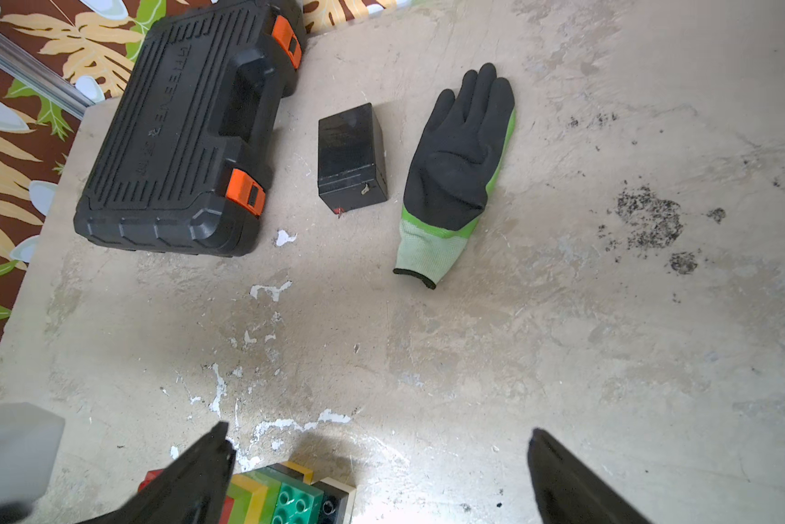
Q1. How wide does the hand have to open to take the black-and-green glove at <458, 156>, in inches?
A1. Around 3.8 inches.

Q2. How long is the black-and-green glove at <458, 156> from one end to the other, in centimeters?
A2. Around 24.2 centimeters.

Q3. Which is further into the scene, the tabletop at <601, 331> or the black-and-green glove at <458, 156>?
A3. The black-and-green glove.

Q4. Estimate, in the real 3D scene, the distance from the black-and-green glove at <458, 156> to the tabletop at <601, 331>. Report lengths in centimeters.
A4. Around 20.7 centimeters.

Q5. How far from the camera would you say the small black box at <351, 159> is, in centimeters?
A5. Around 34.0 centimeters.

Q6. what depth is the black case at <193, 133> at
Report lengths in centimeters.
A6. Around 39.5 centimeters.

